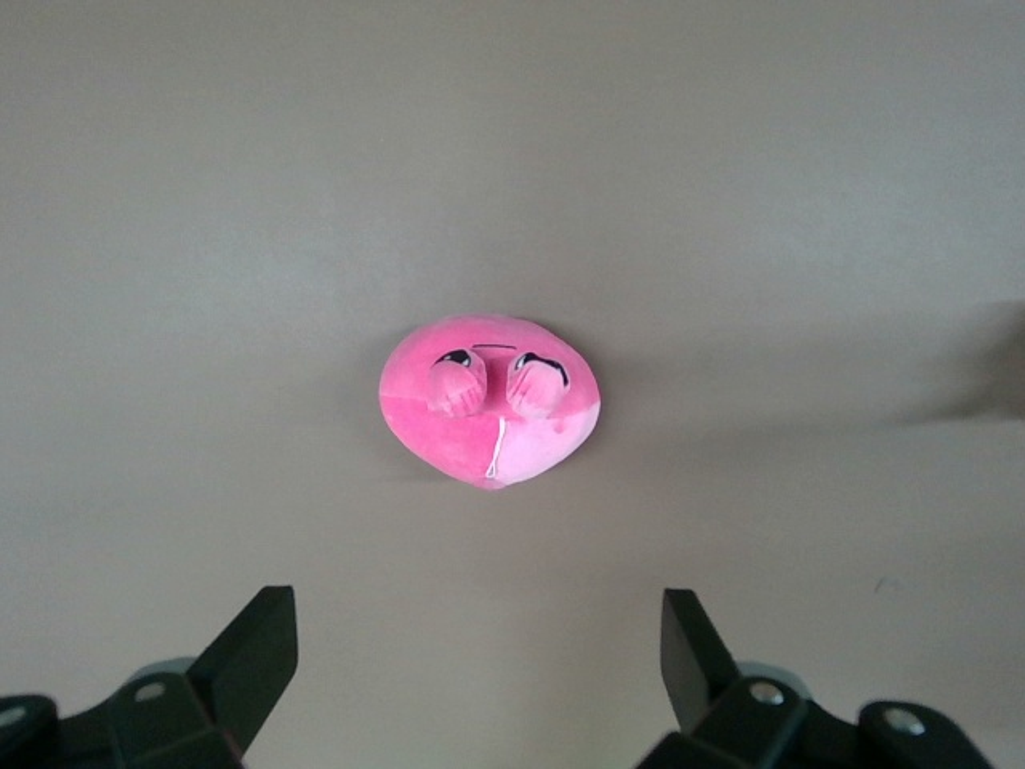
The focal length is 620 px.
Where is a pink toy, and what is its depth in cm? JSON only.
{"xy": [489, 396], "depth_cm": 47.4}
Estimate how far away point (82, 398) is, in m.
0.622
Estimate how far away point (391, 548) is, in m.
0.642
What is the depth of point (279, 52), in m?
0.576
